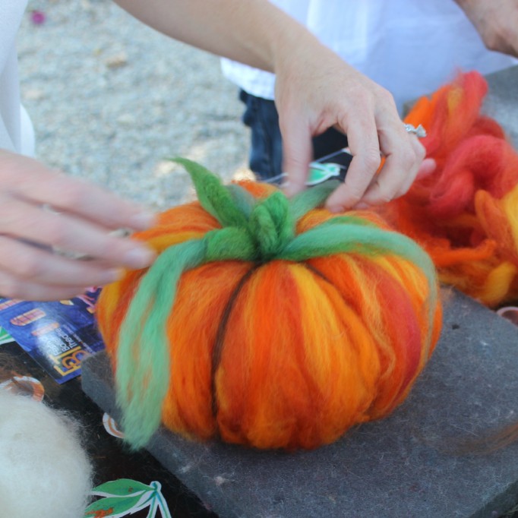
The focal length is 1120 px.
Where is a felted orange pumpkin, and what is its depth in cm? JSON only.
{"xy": [267, 320], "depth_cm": 57.6}
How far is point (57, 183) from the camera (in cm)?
55.3
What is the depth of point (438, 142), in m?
0.787
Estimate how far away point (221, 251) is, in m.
0.601
